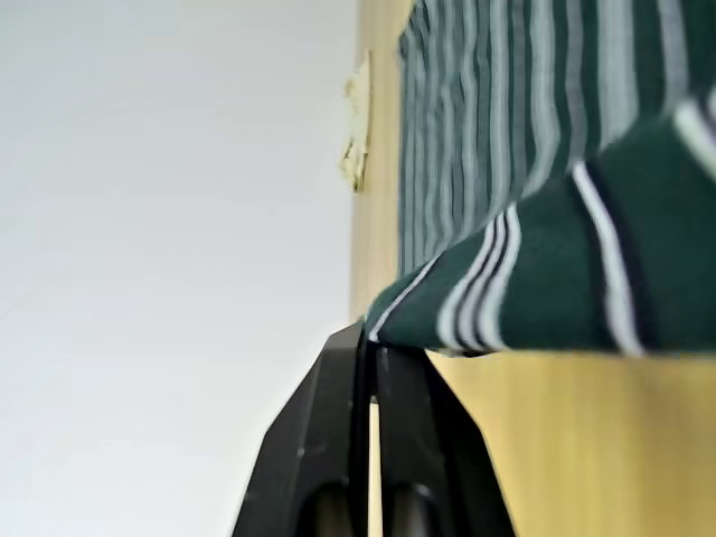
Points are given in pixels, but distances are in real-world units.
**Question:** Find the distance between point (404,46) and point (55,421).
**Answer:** I'd say 77.7 cm.

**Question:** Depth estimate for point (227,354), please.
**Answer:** Its depth is about 64.8 cm.

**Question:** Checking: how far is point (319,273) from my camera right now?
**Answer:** Around 70.2 cm.

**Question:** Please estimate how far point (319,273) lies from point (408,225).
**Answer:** That's roughly 38.8 cm.

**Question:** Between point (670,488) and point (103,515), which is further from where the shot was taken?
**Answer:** Looks like point (103,515).

